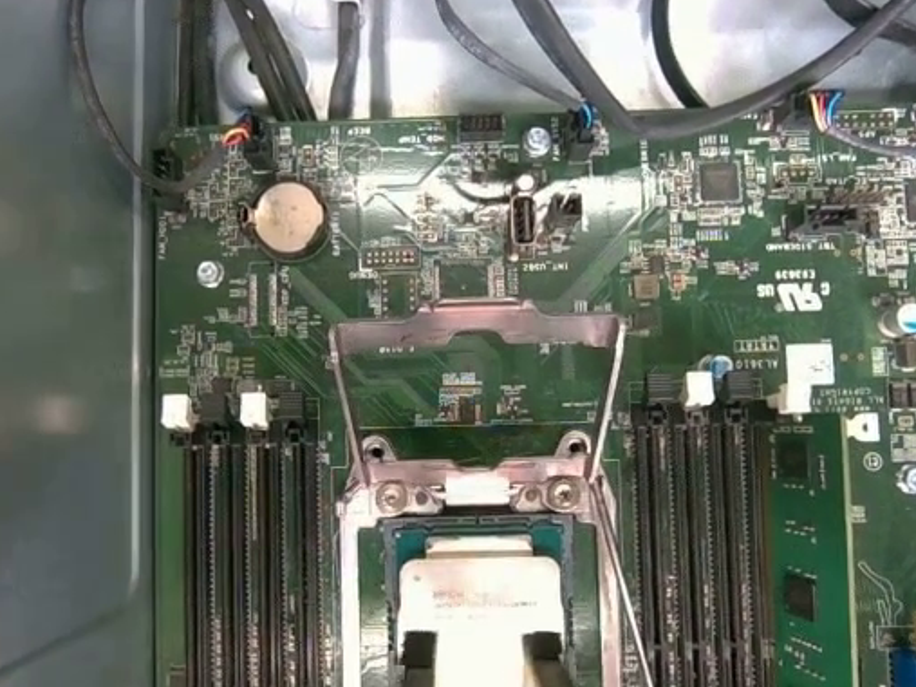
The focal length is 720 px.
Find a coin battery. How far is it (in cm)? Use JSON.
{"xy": [288, 219], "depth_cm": 19.9}
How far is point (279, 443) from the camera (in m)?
0.196
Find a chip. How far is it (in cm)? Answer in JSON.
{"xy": [479, 602], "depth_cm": 18.7}
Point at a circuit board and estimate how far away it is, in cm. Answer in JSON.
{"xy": [411, 232], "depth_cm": 20.5}
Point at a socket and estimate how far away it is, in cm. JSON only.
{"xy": [465, 525], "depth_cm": 19.4}
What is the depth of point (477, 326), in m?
0.197
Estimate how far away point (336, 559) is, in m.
0.197
